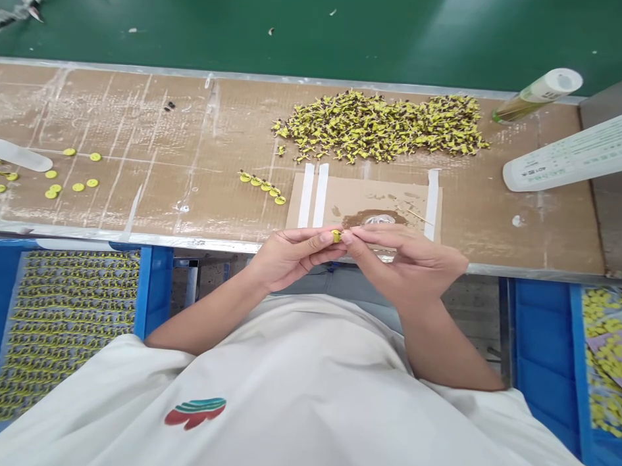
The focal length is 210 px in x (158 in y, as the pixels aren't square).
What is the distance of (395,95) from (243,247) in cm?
44.3

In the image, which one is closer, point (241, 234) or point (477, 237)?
point (241, 234)

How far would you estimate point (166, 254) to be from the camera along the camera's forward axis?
19.07 inches

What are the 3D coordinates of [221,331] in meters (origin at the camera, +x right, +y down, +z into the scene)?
(-0.118, 0.171, 0.259)

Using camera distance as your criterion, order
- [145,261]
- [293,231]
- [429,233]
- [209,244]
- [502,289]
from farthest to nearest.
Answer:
[502,289] > [145,261] > [429,233] > [209,244] > [293,231]

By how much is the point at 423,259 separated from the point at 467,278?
4.143 feet

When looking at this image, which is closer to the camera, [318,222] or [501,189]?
[318,222]

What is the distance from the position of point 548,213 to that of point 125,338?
2.235 feet

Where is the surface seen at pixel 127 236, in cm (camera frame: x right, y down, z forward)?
(-29.5, 0.7, 29.4)

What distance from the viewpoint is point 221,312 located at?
244 mm

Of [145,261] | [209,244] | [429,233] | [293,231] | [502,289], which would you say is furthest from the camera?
[502,289]

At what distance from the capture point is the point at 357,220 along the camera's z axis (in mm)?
343

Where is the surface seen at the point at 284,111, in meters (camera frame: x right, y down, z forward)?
(-0.048, -0.283, 0.357)

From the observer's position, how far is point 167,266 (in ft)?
1.602

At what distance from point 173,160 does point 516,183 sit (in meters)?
0.560

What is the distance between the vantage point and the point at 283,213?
1.081ft

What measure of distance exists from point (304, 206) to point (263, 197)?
7.2 cm

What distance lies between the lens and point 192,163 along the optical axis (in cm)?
32.7

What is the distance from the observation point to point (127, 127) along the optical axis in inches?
12.43

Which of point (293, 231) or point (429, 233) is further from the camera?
point (429, 233)

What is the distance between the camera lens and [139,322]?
1.231 feet

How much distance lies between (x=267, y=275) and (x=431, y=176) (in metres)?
0.344

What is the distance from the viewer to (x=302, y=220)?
1.079 feet
